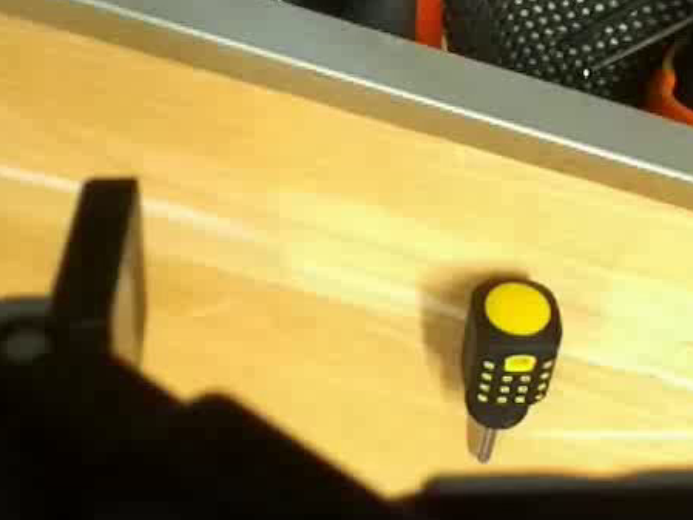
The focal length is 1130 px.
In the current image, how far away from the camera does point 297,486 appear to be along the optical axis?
0.283ft

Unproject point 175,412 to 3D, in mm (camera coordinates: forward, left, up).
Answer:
(96, 14, -13)

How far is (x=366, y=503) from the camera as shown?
0.085 meters

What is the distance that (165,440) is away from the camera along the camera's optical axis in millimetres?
93

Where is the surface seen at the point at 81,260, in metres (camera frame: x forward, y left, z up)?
(0.132, 0.031, 0.000)

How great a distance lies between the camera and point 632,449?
509mm

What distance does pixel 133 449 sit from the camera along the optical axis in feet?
0.312

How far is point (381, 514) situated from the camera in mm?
83

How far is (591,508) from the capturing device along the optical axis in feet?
0.303

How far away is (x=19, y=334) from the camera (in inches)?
4.46

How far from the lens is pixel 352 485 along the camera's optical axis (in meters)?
0.085
